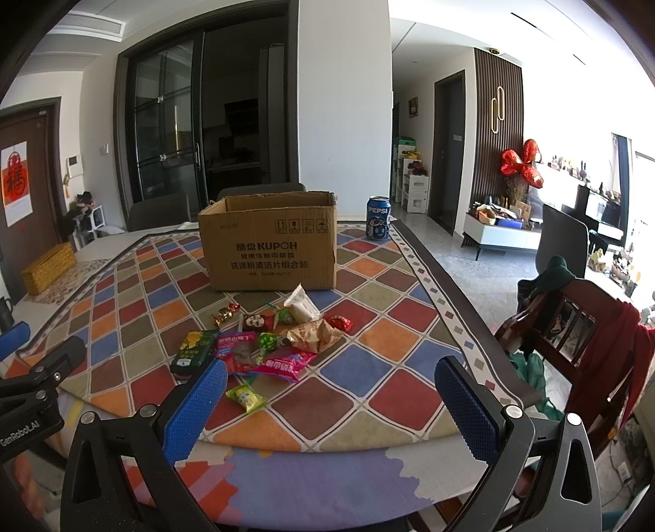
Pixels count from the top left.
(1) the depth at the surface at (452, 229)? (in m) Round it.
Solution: The surface at (452, 229) is at a depth of 2.83 m.
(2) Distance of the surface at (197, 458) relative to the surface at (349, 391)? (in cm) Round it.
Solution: The distance separating the surface at (349, 391) and the surface at (197, 458) is roughly 18 cm.
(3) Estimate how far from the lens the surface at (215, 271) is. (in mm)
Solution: Measured from the camera, the surface at (215, 271) is 417 mm away.
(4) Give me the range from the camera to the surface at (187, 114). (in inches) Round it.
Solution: The surface at (187, 114) has a depth from the camera of 52 in.
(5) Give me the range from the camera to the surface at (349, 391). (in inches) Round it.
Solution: From where the picture was taken, the surface at (349, 391) is about 10 in away.
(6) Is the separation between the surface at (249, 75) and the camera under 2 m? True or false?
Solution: false
